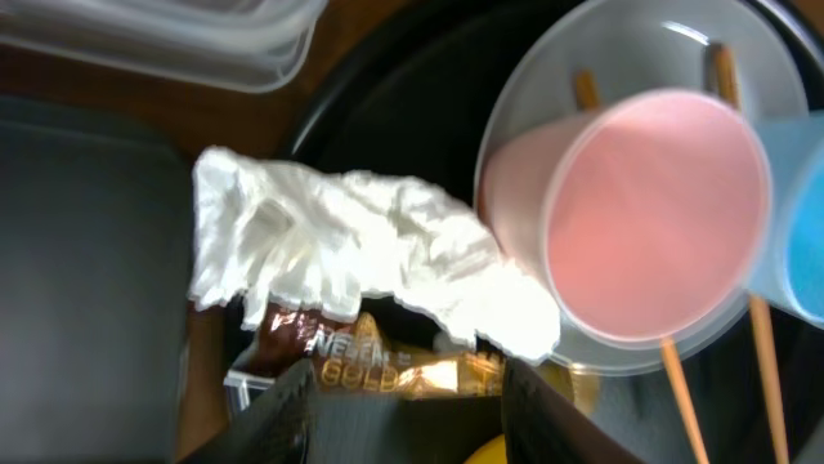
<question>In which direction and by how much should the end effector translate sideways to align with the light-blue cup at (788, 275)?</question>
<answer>right 0.128 metres</answer>
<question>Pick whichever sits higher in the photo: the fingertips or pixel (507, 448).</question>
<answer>the fingertips</answer>
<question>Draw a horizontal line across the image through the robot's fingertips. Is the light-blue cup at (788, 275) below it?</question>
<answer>no</answer>
